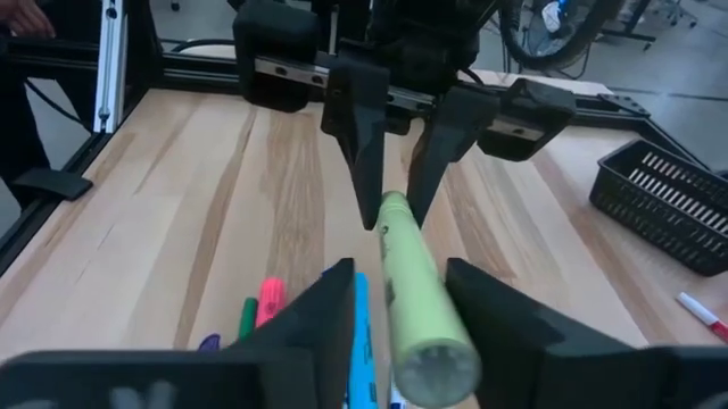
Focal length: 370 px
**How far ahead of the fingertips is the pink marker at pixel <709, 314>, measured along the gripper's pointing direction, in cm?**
16.8 centimetres.

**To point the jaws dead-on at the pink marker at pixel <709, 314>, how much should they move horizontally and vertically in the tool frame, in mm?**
Right by 286 millimetres; down by 143 millimetres.

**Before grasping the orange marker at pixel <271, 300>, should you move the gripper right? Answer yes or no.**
No.

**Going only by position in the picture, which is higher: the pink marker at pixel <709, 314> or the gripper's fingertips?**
The gripper's fingertips.

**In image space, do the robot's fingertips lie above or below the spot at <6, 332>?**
Above.

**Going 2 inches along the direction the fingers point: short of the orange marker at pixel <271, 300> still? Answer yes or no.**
Yes.

